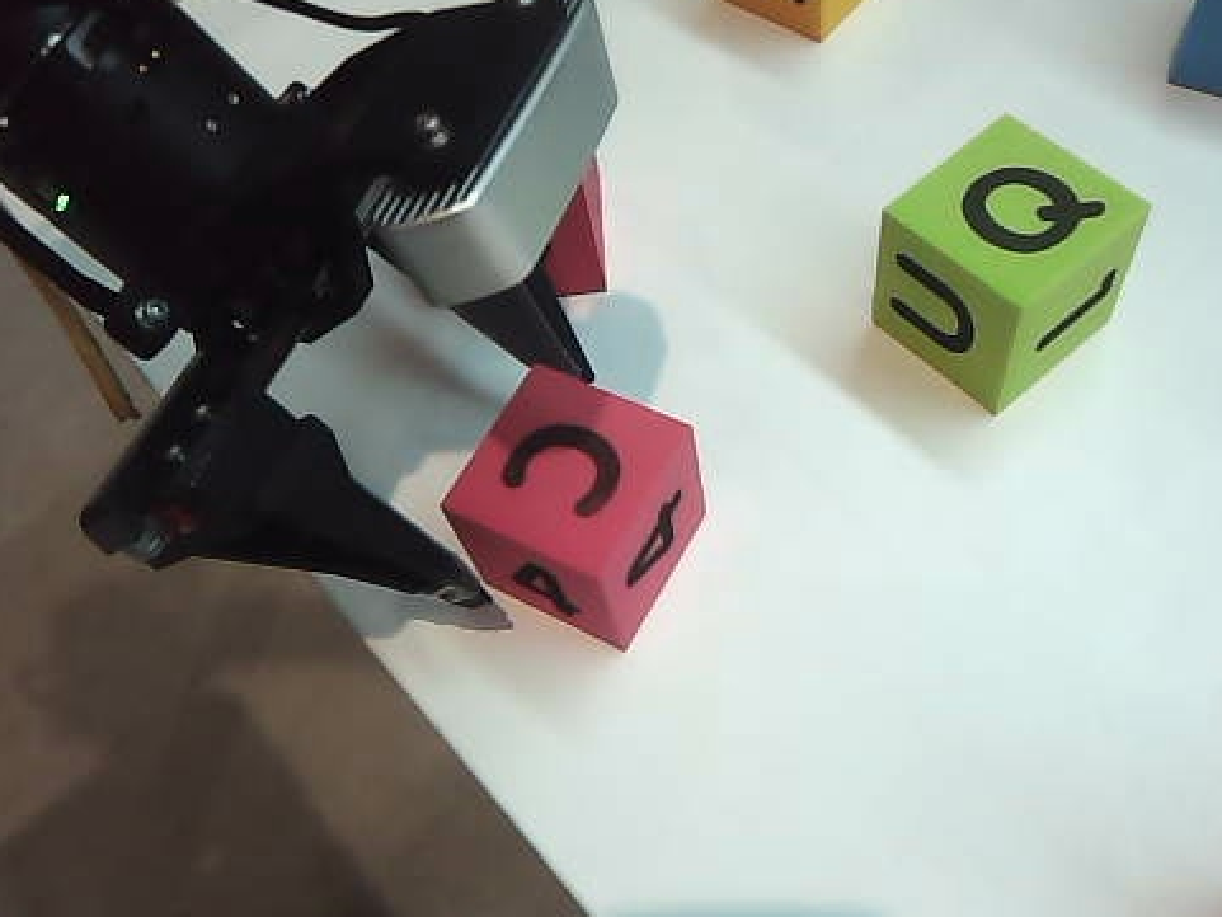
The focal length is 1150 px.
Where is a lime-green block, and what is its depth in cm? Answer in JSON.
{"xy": [1007, 255], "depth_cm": 31.4}
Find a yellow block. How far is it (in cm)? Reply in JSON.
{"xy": [804, 6], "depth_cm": 42.0}
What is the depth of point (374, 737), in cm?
114.4
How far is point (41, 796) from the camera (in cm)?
117.3
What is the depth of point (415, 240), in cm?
21.6
